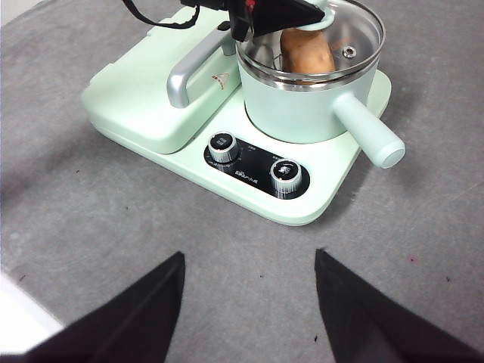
Expressed in the hand's own frame, the displacement to the chrome handle at (219, 38) is 3.4 centimeters left, 8.3 centimeters up and 34.5 centimeters forward.
Expressed in the hand's own frame, the displacement to the orange-brown potato is 6.0 centimeters right, 7.0 centimeters up and 28.4 centimeters forward.
Expressed in the hand's own frame, the displacement to the lid at (355, 34) is 11.8 centimeters right, 8.6 centimeters up and 30.5 centimeters forward.
